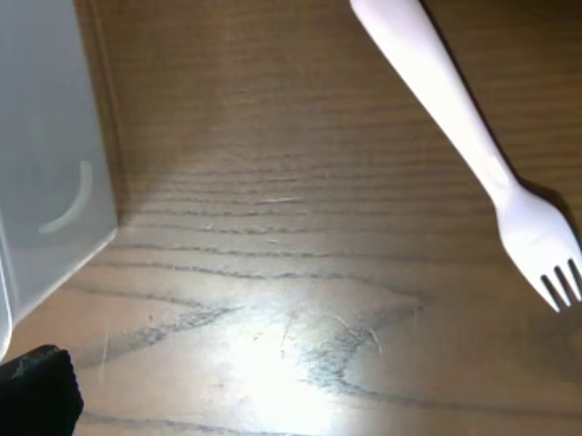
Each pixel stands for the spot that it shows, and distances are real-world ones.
Question: If I drew a straight line from the spot at [448, 393] to the spot at [12, 83], how long would it be?
Answer: The Euclidean distance from the spot at [448, 393] to the spot at [12, 83] measures 230 mm.

Question: Estimate how far from the lens the spot at [255, 259] is.
Answer: From where the picture was taken, the spot at [255, 259] is about 238 mm away.

Question: From the camera, how far is the spot at [448, 393]?
Answer: The distance from the camera to the spot at [448, 393] comes out to 242 mm.

